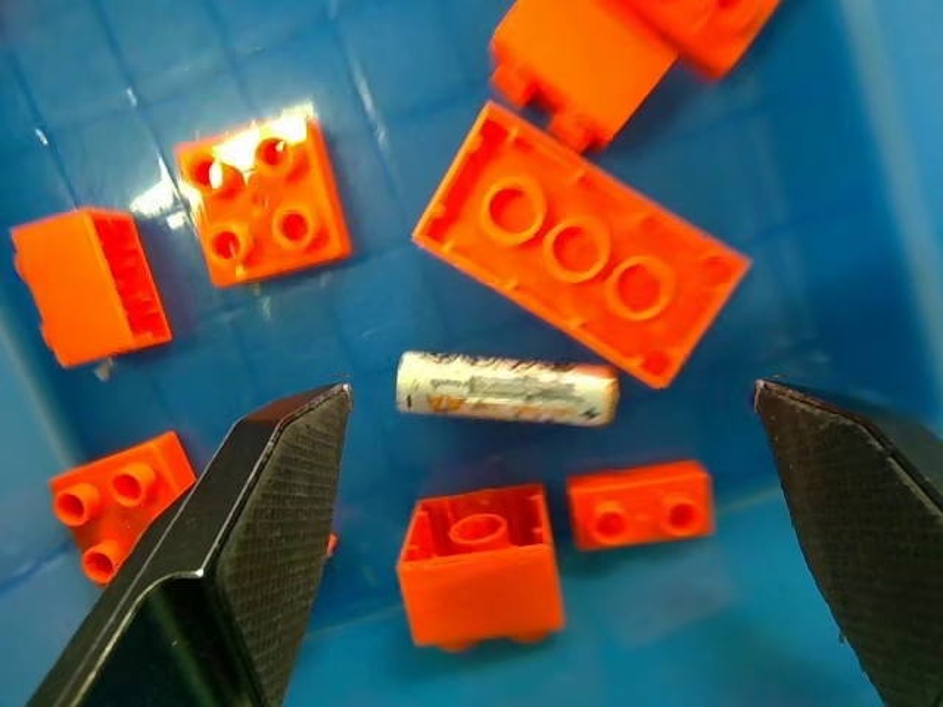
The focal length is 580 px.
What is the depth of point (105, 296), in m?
0.127
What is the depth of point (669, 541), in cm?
13.2
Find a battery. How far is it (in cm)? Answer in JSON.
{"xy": [504, 389], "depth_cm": 12.6}
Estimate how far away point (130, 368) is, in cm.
14.0
